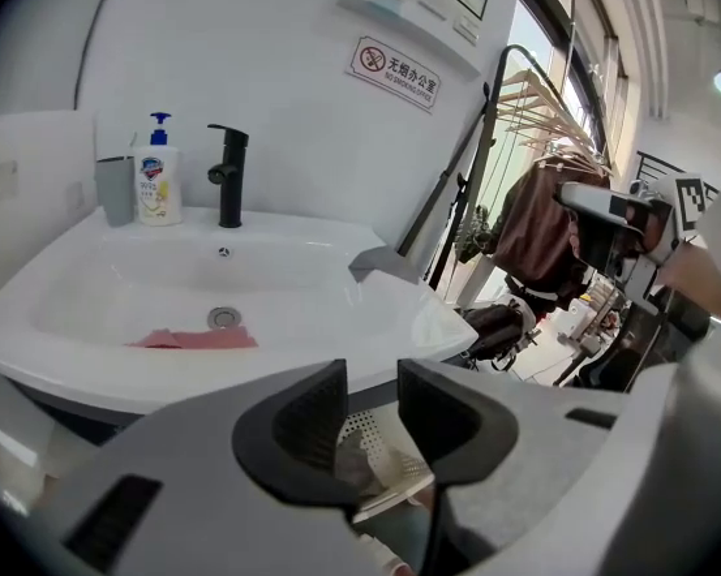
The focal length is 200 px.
<question>Determine whether the spot at (373, 137) is located at a distance greater than 70 cm from the camera. Answer yes or no.</question>
<answer>no</answer>
<question>Find the depth of the spot at (342, 274). Round it.</question>
<answer>Approximately 40 cm.</answer>
<question>Camera-wise, the spot at (488, 254) or the grey towel seen at (383, 262), which is closer?</question>
<answer>The grey towel seen at (383, 262) is closer.</answer>
<question>How much farther off is the spot at (483, 267) than the spot at (287, 309)? Round it.</question>
<answer>About 100 cm further away.</answer>
<question>what depth is the spot at (331, 241) at
Round it.</question>
<answer>41 cm from the camera.</answer>
<question>does the spot at (280, 283) sit further than 20 cm away from the lens
Answer yes or no.</question>
<answer>yes</answer>
